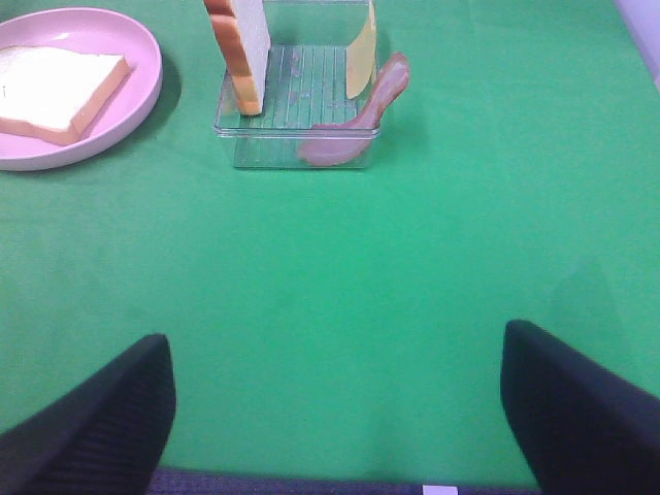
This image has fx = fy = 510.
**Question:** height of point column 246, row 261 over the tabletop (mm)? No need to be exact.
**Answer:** Measured up from the tabletop, point column 246, row 261 is at 0 mm.

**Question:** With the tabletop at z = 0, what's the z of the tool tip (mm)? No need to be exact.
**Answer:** The fingertips are 206 mm off the tabletop.

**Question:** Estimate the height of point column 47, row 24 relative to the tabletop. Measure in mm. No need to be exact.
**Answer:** Relative to the tabletop, the height of point column 47, row 24 is 19 mm.

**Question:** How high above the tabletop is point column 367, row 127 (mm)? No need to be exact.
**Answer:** Relative to the tabletop, the height of point column 367, row 127 is 44 mm.

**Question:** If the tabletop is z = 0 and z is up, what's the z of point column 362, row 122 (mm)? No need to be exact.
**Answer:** Point column 362, row 122 is 42 mm above the tabletop.

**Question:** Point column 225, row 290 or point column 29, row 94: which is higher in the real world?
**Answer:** The one that's higher is point column 29, row 94.

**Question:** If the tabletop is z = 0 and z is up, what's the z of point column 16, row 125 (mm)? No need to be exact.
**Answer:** Point column 16, row 125 is 24 mm above the tabletop.

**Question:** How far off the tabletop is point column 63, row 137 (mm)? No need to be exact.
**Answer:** Point column 63, row 137 is 19 mm above the tabletop.

